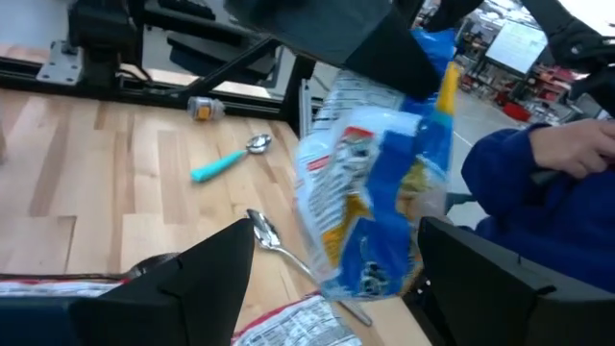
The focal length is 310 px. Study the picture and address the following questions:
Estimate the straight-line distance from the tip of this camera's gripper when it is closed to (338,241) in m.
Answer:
0.005

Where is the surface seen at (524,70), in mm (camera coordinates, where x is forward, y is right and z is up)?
(4173, 2900, 1429)

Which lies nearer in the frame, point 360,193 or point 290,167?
point 360,193

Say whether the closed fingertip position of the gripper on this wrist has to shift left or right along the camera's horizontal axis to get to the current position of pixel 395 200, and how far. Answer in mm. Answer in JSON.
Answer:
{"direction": "right", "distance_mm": 22}

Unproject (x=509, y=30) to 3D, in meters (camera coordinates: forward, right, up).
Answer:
(4.231, 2.743, 2.005)

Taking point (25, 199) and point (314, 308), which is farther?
point (25, 199)

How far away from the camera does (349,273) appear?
11.1 centimetres

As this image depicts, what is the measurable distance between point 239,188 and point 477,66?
5.18m

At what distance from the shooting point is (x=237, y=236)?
88 millimetres

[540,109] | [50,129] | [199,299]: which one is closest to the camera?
[199,299]

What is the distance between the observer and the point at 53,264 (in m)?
0.29

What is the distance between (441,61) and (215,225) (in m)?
0.34

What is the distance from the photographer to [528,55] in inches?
161.54

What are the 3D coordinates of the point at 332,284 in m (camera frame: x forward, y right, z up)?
(0.111, 0.008, -0.038)

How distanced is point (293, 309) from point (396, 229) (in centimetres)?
21.4

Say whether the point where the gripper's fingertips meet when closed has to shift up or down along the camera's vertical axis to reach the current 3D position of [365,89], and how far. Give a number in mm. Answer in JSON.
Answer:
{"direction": "up", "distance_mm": 54}

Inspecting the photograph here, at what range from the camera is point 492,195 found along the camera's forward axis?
488mm

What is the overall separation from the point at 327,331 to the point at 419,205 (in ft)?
0.68

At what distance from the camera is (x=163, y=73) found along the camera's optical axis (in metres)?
0.68

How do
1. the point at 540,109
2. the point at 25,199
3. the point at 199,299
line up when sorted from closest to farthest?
the point at 199,299
the point at 25,199
the point at 540,109

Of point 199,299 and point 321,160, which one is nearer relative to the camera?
point 199,299

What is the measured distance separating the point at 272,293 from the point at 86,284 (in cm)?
17.6

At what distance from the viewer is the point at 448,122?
12.2 cm

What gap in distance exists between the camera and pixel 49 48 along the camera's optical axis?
0.59 metres

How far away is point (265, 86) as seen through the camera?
188.6 cm

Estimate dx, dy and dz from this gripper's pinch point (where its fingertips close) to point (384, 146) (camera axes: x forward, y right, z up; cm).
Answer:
(0.6, 1.7, 3.0)

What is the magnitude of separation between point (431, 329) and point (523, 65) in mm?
4968
